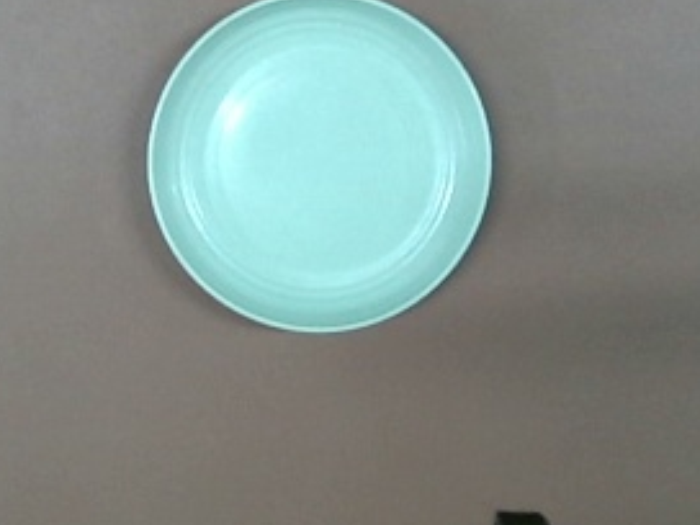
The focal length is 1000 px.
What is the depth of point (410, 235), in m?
0.604
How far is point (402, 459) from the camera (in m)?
0.620
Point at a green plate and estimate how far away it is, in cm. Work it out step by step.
Location: (320, 127)
Edges: (150, 160), (490, 160)
Size in the image = 490 - 150 = 340 px
Actual size ≈ 19.9 cm
Distance from the camera = focal length · actual size / size in the image = 1000 · 19.9 / 340 = 58.5 cm
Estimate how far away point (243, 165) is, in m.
0.603
